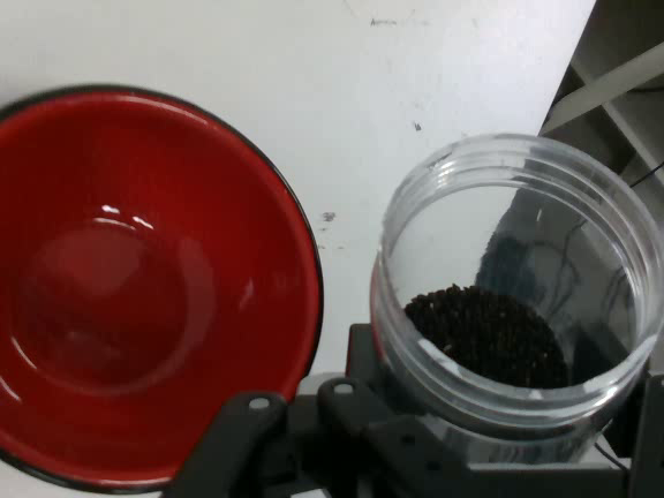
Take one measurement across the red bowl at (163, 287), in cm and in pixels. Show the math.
True span ≈ 15.1 cm
Edge pixels: (160, 95), (160, 483)
Span in pixels = 483 - 95 = 388 px
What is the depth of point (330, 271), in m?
0.387
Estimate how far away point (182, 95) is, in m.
0.356
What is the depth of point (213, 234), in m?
0.326
